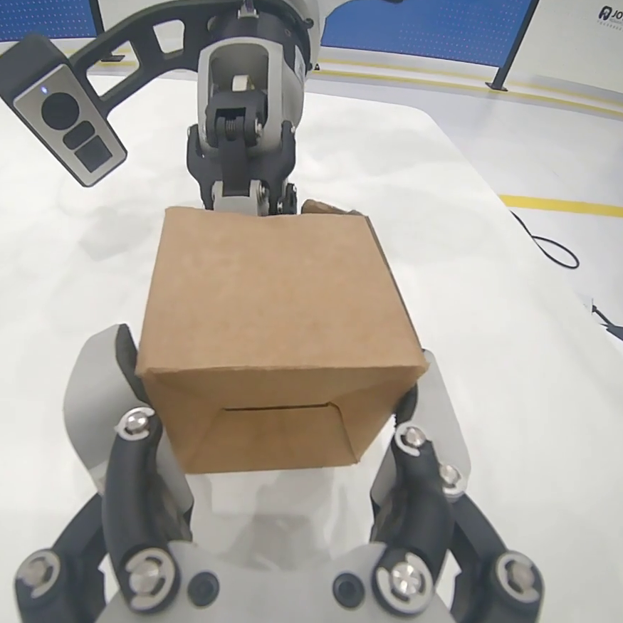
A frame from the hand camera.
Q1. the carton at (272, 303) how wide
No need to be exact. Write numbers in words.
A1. eight centimetres

